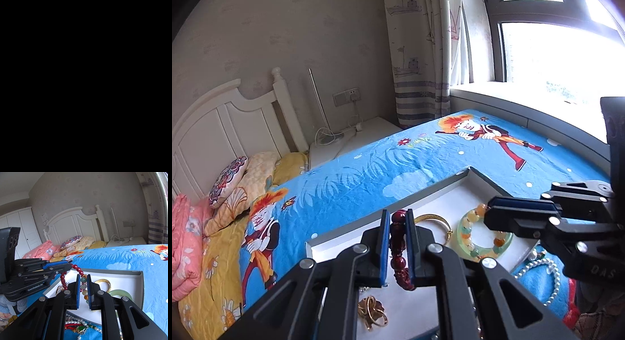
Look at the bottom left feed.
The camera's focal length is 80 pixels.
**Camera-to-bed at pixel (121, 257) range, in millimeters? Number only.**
355

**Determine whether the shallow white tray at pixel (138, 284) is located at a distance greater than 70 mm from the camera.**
yes

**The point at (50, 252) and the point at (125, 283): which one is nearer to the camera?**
point at (125, 283)

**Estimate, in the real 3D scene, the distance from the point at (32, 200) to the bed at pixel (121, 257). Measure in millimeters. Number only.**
2720

